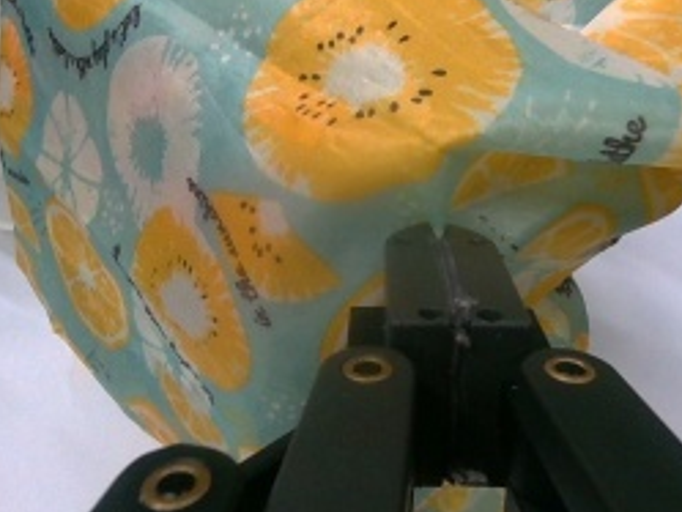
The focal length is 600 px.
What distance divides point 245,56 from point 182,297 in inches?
3.02

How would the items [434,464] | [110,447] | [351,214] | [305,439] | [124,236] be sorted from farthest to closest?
[110,447] → [124,236] → [351,214] → [434,464] → [305,439]

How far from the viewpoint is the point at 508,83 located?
0.094 metres

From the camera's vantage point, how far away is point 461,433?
8.1 cm

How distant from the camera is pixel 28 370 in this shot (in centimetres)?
30.8

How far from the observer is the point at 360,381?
0.232 feet

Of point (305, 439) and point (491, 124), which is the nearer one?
point (305, 439)

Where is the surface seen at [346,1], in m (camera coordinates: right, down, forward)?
(0.001, -0.047, 0.109)

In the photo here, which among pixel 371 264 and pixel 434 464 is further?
pixel 371 264

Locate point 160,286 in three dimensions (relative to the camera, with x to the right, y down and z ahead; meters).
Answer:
(-0.052, 0.009, 0.176)

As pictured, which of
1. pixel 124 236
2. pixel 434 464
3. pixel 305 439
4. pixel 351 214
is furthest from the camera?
pixel 124 236

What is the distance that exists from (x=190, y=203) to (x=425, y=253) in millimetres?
69

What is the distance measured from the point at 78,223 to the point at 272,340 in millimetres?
101

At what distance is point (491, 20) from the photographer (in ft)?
0.331

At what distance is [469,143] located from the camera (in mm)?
92

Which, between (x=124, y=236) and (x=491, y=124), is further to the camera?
(x=124, y=236)

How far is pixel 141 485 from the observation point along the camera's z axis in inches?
2.33

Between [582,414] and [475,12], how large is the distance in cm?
7.2

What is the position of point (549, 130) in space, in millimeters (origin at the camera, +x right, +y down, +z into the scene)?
(33, -20, 92)

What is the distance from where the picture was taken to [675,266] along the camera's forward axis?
34.9 centimetres

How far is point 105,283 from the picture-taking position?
20.4cm

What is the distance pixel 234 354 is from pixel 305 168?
7.5cm
